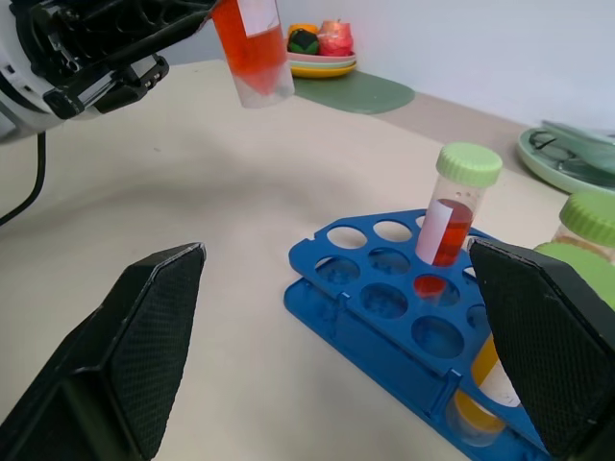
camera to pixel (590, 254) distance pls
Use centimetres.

14.0 centimetres

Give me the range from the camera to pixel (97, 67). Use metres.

0.168 metres

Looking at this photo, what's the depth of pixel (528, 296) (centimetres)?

7.5 centimetres

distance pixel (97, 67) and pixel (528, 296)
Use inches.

7.3 inches

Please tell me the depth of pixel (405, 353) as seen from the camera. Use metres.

0.201 metres

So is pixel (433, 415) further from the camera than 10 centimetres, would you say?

yes

